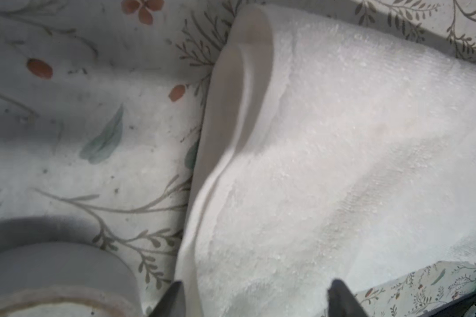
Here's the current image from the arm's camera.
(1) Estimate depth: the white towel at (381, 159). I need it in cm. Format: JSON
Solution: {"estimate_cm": 19.4}
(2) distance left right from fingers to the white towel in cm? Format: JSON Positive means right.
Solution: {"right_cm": 8.4}
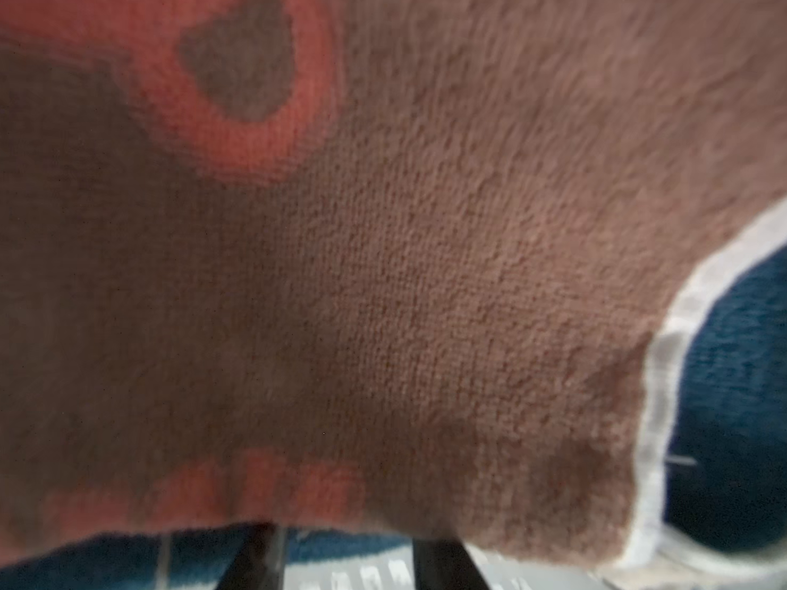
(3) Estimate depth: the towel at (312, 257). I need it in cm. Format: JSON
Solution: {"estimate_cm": 6.4}
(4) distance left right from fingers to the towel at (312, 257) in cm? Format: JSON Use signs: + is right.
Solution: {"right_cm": -0.6}
